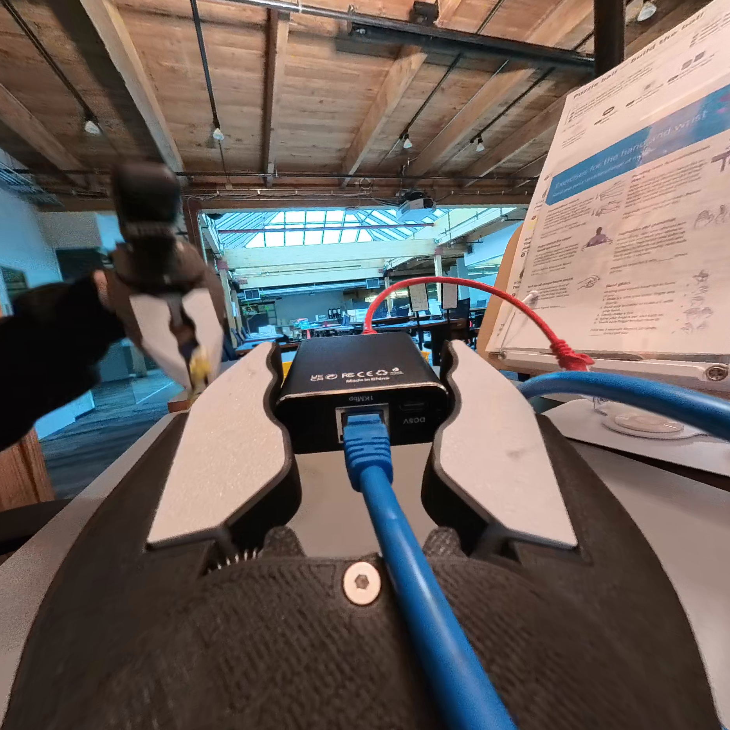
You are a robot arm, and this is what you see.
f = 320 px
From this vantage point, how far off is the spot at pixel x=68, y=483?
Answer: approximately 2239 millimeters
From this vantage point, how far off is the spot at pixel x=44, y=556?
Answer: approximately 274 millimeters
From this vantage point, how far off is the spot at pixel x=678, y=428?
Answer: approximately 357 millimeters
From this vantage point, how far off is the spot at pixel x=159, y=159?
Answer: approximately 4257 millimeters
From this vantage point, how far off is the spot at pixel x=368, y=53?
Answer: approximately 3111 millimeters
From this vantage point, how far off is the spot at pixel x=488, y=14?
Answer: approximately 2840 millimeters
